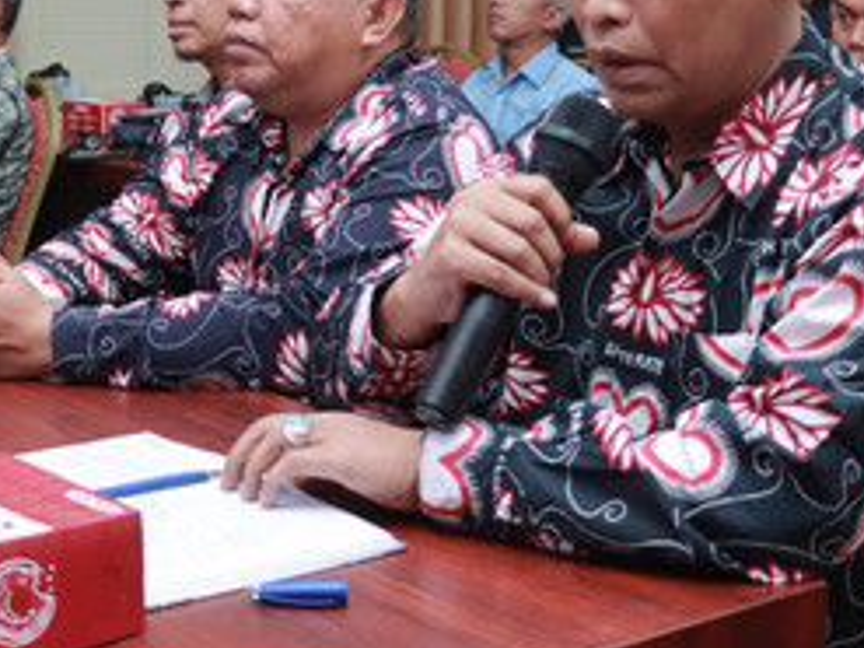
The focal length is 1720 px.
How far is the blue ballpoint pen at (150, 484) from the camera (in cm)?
131.1
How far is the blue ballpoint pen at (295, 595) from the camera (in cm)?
105.4
